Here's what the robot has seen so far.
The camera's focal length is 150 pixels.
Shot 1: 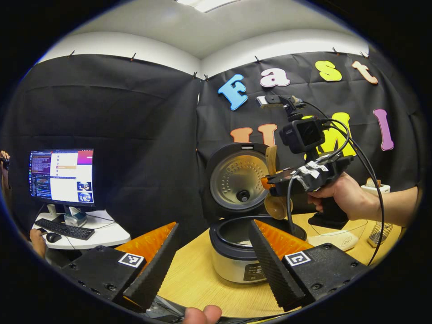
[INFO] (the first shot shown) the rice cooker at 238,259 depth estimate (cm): 19.9
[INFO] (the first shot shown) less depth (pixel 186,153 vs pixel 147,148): pixel 147,148
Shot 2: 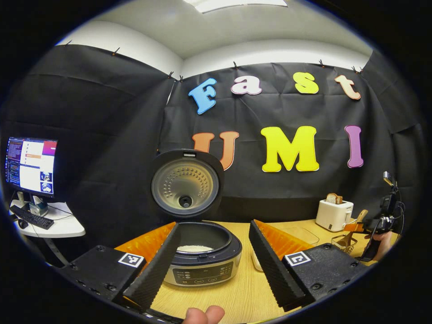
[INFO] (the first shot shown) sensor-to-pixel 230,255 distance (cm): 21.0
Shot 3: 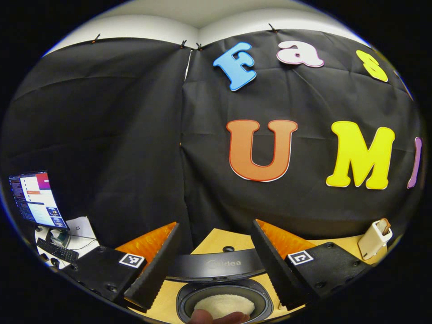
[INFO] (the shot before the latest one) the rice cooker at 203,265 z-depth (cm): 19.2
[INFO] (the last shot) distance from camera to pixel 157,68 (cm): 58.5
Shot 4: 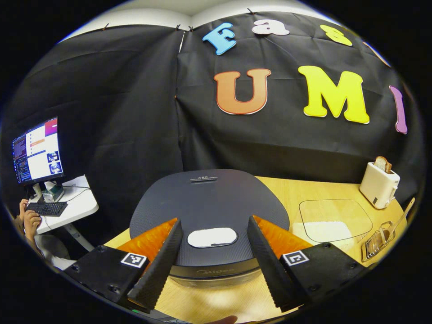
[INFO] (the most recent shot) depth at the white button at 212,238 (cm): 11.7
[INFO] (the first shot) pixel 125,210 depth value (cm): 70.0
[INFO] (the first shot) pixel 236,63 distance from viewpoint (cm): 126.3
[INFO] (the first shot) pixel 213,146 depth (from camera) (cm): 99.7
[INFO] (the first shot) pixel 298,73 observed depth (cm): 66.4
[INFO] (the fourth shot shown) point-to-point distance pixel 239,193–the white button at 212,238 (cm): 8.8
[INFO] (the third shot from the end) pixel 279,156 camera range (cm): 73.3
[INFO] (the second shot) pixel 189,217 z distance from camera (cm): 40.2
